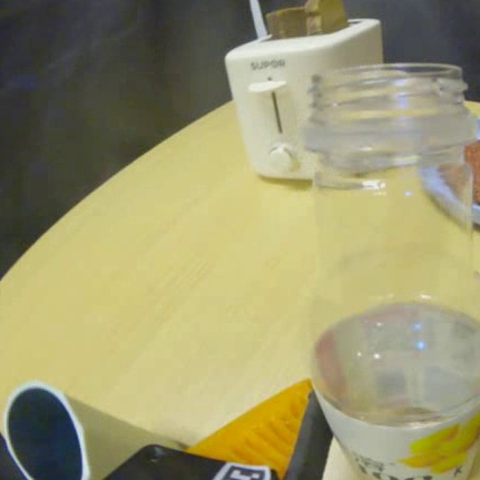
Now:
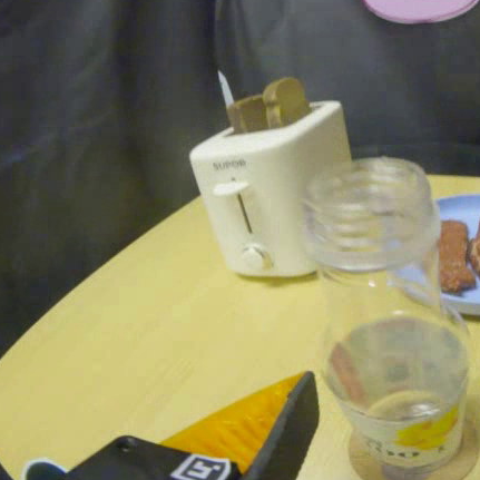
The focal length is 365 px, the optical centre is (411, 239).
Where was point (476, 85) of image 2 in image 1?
out of view
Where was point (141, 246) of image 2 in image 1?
[158, 158]
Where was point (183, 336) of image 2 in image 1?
[197, 241]
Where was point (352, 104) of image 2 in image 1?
[389, 25]
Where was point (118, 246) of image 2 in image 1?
[133, 160]
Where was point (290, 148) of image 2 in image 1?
[328, 54]
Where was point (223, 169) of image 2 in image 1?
[260, 69]
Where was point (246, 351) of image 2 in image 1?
[264, 254]
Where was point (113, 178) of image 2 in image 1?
[133, 93]
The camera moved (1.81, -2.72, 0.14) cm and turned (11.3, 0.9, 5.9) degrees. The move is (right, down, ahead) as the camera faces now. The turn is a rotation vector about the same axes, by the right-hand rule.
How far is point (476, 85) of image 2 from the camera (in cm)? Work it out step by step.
Match in image 1: out of view, so can't triangulate
Depth by eye ~ 60.5 cm
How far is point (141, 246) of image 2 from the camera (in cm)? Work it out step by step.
Match in image 1: (158, 158)
Lens distortion: too large to triangulate
Depth by eye ~ 49.0 cm
